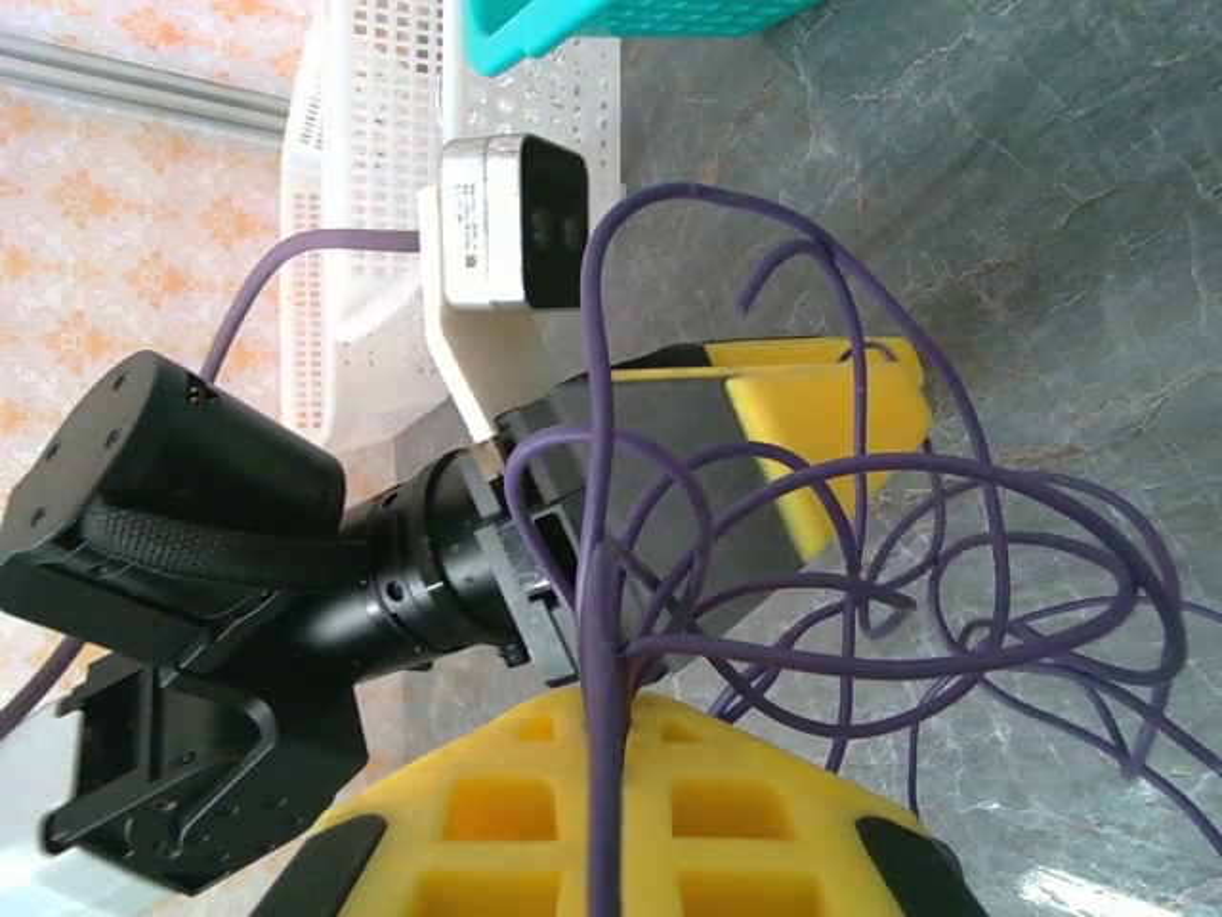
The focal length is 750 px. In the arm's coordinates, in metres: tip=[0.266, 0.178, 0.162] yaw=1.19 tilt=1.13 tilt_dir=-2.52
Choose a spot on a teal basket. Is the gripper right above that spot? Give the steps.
Teal basket: pixel (506, 29)
Where the gripper would land: (1188, 629)
Offset right in the picture ≈ -0.131 m
Offset up in the picture ≈ 0.177 m
Picture right, in the arm's axes = (cos(yaw), sin(yaw)) = (cos(1.19), sin(1.19)) = (0.372, 0.928)
Picture up, in the arm's axes = (-sin(yaw), cos(yaw)) = (-0.928, 0.372)
Move = offset right * picture right + offset up * picture up = -0.131 * (0.372, 0.928) + 0.177 * (-0.928, 0.372) = (-0.213, -0.056) m
Goal = tip + move = (0.266, 0.178) + (-0.213, -0.056) = (0.053, 0.122) m
Distance to move = sqrt((-0.213)^2 + (-0.056)^2) = 0.220 m
Lined up (within 0.02 m)? 0.220 >= 0.02, so no
